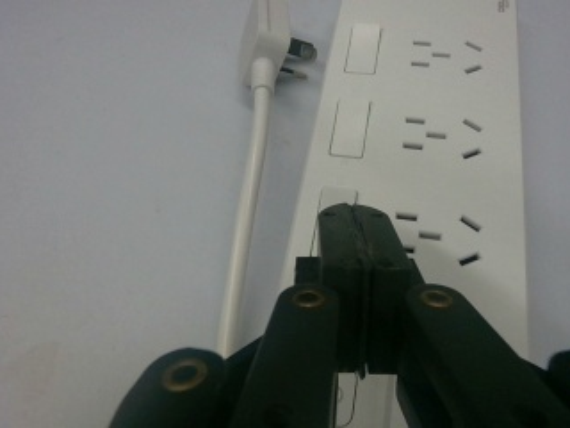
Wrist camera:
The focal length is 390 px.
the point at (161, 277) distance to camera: 0.175 metres
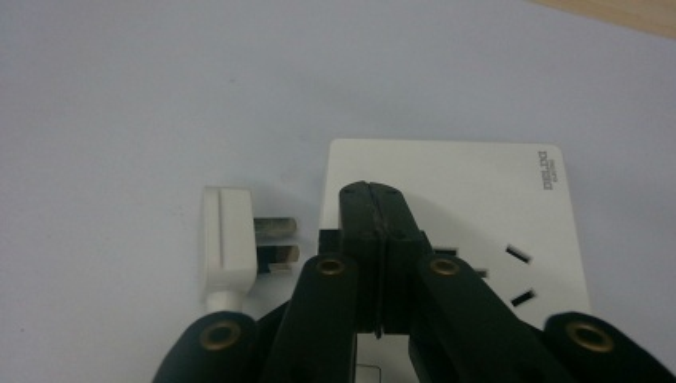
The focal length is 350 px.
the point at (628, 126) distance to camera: 0.150 metres
